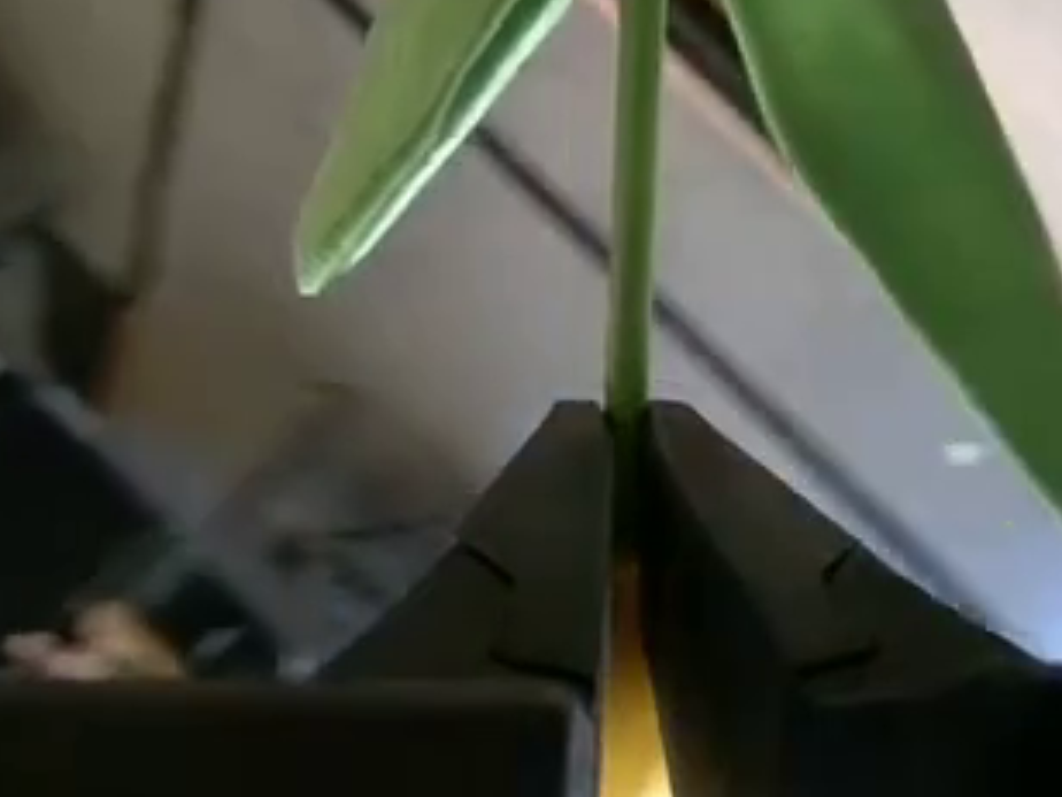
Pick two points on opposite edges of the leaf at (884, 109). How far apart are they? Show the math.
Real span ≈ 1.5 cm
Opposite edges: (785, 148), (978, 73)
Span in the image = sqrt((978 - 785)^2 + (148 - 73)^2) = 207 px
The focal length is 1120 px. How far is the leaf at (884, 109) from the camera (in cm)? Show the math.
Depth = focal length * real span / span in the image = 1120 * 1.5 / 207 = 8.1 cm
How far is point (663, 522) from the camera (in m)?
0.084
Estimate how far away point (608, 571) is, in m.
0.071
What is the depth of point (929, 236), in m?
0.085
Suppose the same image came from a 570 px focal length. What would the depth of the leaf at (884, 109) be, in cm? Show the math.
Depth = focal length * real span / span in the image = 570 * 1.5 / 207 = 4.1 cm
